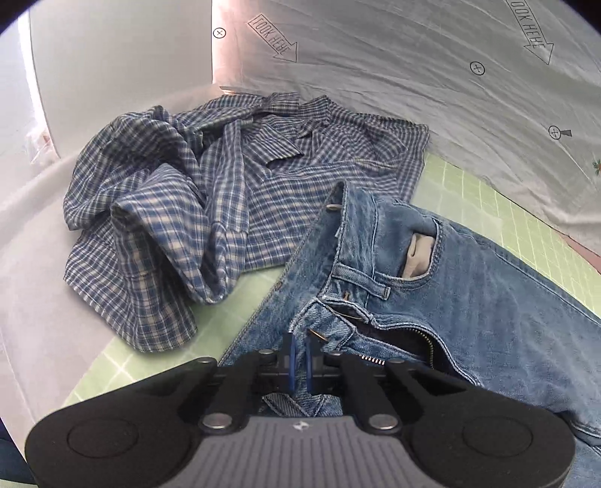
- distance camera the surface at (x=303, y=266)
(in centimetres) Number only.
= 24.0
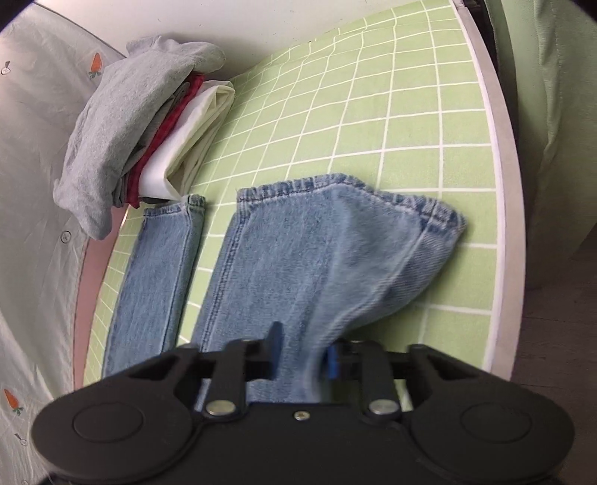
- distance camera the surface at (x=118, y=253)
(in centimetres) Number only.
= 49.5
